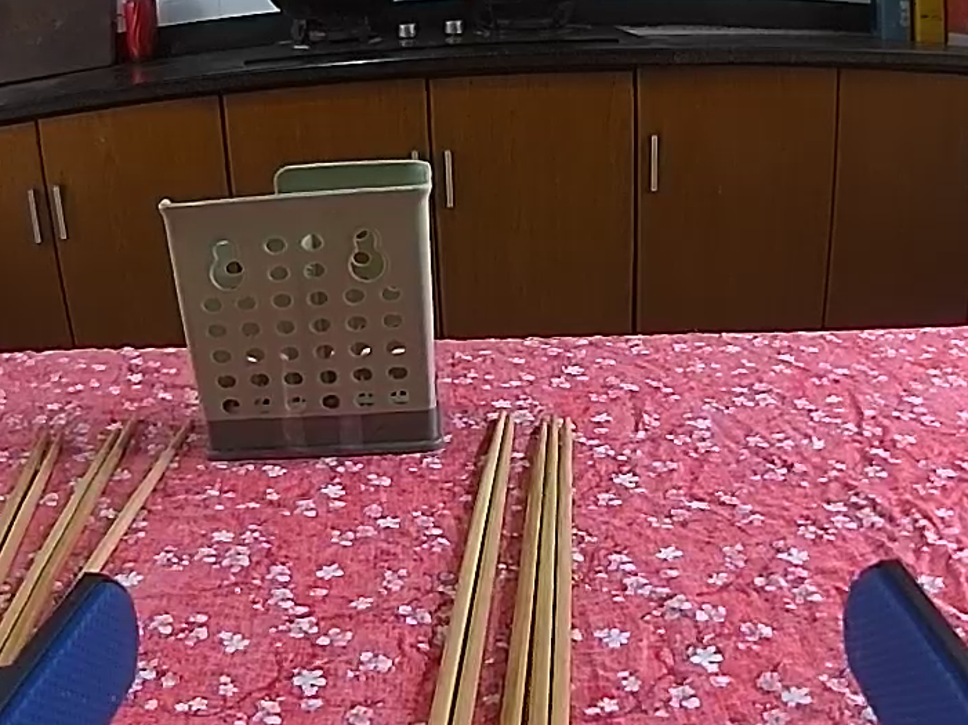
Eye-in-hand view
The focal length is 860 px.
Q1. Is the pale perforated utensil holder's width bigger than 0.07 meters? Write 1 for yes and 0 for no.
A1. 1

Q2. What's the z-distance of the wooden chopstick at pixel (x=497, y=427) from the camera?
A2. around 0.471 meters

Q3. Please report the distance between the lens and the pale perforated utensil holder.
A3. around 0.419 meters

